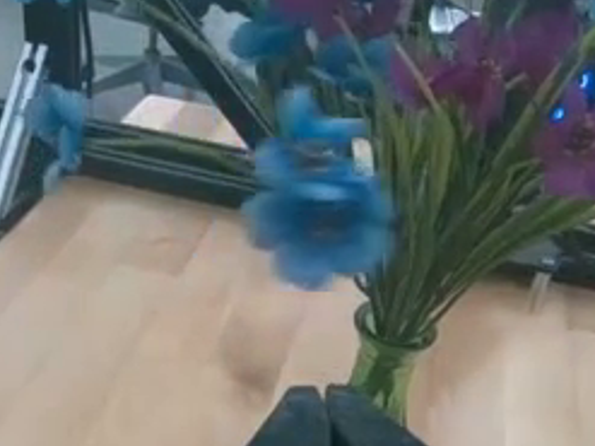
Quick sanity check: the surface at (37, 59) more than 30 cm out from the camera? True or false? True.
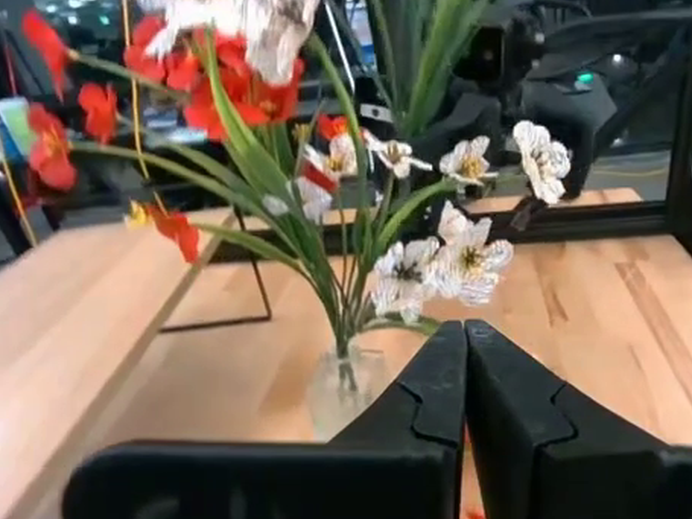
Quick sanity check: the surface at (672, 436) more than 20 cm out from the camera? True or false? True.
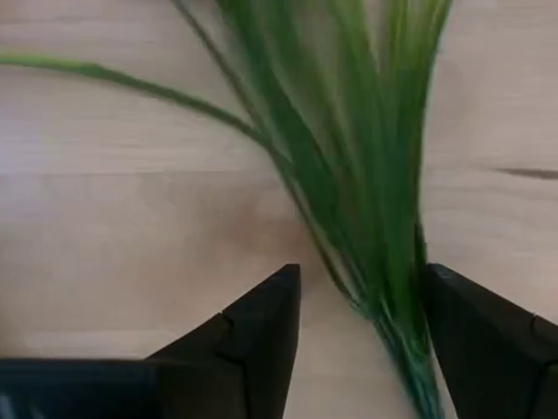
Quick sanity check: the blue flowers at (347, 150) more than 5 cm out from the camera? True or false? True.
